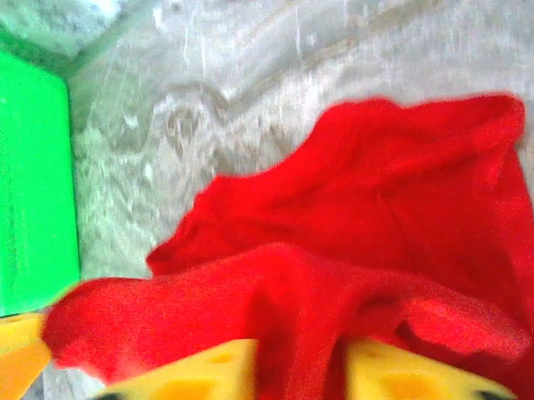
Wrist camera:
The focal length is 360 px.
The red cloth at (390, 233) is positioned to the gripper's right.
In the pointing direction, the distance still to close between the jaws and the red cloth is twelve centimetres.
